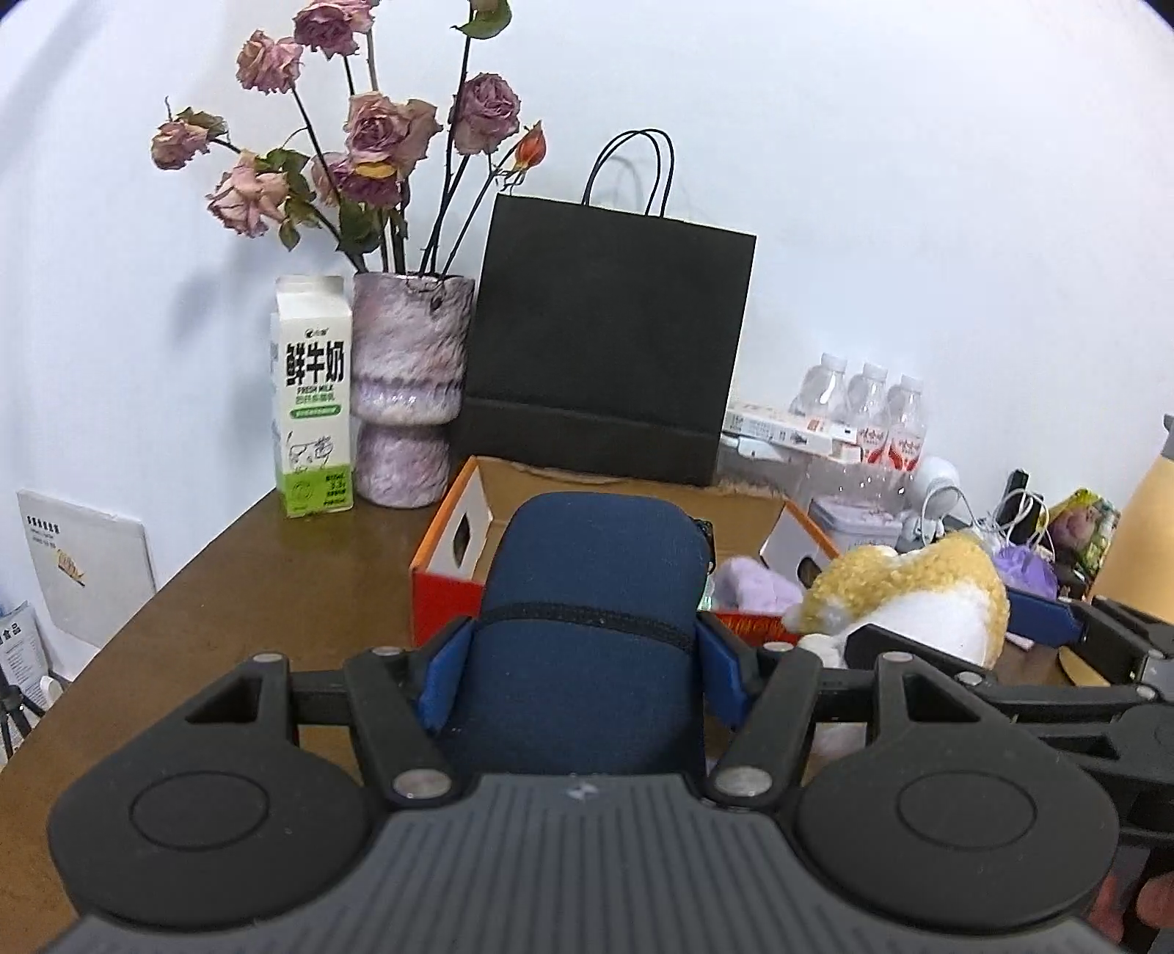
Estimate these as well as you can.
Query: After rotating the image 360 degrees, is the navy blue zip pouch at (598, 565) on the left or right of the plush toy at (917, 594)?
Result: Left
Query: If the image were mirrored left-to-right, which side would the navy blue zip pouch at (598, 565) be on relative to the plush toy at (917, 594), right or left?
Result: Right
